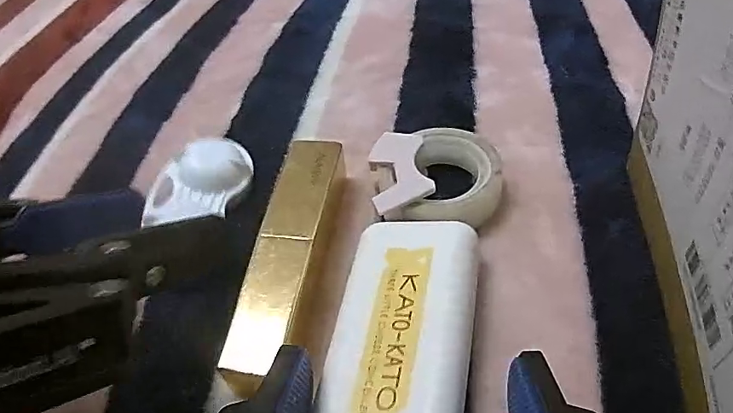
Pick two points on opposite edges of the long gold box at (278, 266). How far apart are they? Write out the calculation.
True span ≈ 2.0 cm
Edges: (250, 258), (316, 278)
Span in the image = sqrt((316 - 250)^2 + (278 - 258)^2) = 69 px
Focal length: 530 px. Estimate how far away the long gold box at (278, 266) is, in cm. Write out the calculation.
Distance from the camera = focal length * true span / span in the image = 530 * 2.0 / 69 = 15.4 cm
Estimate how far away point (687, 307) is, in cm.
12.3
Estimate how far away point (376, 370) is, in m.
0.12
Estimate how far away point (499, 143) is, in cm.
19.5
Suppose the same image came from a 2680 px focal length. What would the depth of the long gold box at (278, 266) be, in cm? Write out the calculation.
Distance from the camera = focal length * true span / span in the image = 2680 * 2.0 / 69 = 77.7 cm
